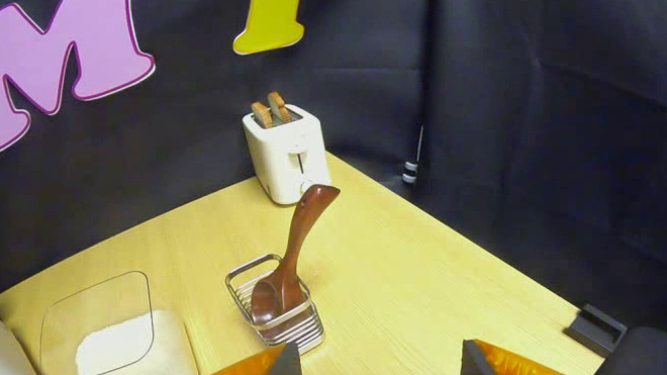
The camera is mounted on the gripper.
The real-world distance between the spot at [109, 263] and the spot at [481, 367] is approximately 69.1 cm.
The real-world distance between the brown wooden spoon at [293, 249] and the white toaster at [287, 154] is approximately 30.7 cm.
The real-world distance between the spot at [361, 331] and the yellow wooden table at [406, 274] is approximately 11.7 cm.
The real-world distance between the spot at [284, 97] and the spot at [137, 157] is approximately 35.8 cm.
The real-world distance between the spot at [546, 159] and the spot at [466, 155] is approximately 19.5 cm.
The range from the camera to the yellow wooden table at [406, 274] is 42.5 cm.
